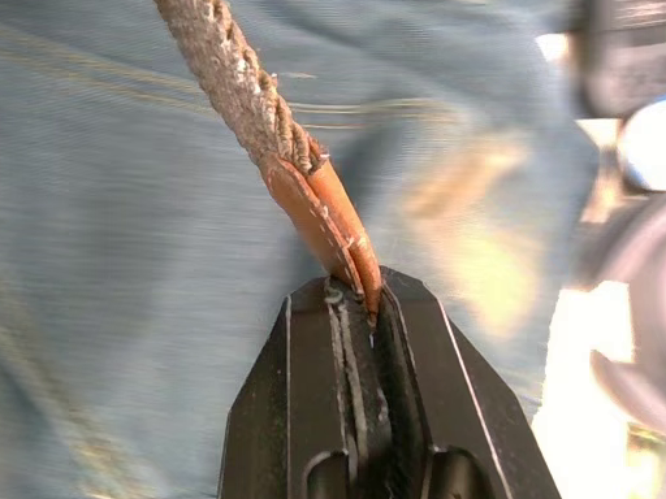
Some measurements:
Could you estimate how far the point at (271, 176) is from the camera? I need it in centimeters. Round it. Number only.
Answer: 8
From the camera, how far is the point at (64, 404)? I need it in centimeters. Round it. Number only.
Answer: 17
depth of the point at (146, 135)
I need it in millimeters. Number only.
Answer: 186
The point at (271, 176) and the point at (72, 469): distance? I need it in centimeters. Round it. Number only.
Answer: 15
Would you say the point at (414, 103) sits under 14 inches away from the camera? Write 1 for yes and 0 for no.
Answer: 1
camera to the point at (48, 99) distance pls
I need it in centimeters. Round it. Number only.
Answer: 17
